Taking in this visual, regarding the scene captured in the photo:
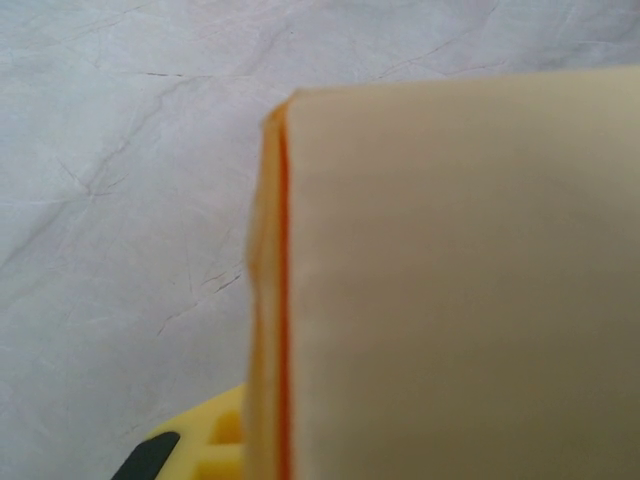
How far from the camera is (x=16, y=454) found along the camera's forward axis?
111 mm

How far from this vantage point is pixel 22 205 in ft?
0.499

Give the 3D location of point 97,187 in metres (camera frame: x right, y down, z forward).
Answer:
(-0.086, -0.021, 0.154)

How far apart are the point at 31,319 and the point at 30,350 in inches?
0.42

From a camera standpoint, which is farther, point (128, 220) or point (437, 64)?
point (437, 64)

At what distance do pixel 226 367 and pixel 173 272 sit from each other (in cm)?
3.9

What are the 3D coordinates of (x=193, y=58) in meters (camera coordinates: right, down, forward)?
(-0.058, -0.088, 0.187)

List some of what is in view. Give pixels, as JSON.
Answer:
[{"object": "pale box panel", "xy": [460, 290]}]

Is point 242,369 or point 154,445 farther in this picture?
point 242,369

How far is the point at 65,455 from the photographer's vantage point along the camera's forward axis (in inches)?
4.33

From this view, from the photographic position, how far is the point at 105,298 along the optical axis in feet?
0.432

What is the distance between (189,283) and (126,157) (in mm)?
66

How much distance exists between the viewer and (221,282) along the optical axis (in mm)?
132

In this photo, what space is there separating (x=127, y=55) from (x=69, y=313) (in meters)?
0.131

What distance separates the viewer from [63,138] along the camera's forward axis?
16.8 cm

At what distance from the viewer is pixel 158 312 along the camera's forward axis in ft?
0.421

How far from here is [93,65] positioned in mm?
190

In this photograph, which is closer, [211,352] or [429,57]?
[211,352]
